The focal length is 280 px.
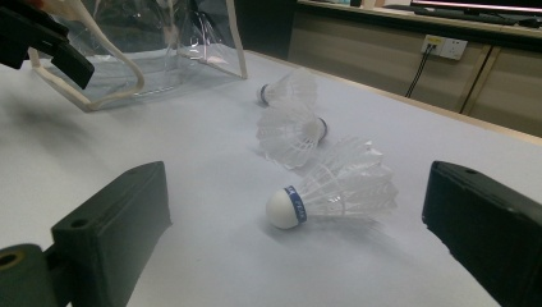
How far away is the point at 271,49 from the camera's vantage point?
1240 millimetres

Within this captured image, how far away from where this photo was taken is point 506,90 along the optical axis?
4.021ft

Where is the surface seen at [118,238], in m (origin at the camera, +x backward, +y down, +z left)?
(-0.065, 0.020, 0.036)

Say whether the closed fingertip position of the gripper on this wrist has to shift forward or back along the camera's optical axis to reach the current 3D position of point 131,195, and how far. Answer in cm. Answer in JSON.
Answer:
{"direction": "back", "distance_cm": 4.1}

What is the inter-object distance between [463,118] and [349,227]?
15.38 inches

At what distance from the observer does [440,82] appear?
1.375 m

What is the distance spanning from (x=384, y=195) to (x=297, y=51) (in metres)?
1.807

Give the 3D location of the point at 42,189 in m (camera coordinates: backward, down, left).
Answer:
(-0.200, 0.027, 0.166)

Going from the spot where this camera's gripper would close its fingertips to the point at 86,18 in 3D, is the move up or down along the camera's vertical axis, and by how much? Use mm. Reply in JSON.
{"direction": "up", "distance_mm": 127}

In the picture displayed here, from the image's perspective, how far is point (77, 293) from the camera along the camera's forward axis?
0.059m

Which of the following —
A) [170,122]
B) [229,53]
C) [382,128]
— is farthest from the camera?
[229,53]

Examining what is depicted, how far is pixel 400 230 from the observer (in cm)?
19.6

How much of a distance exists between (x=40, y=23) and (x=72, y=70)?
5.4cm

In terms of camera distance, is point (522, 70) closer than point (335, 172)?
No

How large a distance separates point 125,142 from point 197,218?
0.420 feet

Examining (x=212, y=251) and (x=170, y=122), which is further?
(x=170, y=122)

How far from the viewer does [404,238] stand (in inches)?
7.48

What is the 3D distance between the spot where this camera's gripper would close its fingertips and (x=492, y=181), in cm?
6.4

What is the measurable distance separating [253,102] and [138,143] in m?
0.165

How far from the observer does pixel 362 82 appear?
163.0 cm

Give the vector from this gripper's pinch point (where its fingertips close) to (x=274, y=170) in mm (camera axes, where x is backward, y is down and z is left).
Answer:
(-133, 9, 6)

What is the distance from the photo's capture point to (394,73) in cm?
149.7

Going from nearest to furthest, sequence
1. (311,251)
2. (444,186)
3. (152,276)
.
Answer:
1. (444,186)
2. (152,276)
3. (311,251)

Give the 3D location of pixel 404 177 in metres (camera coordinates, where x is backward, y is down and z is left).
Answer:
(-0.256, 0.022, -0.124)

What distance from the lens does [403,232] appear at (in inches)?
7.69

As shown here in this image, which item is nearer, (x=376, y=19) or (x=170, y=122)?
(x=170, y=122)

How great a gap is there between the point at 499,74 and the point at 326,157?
1457 mm
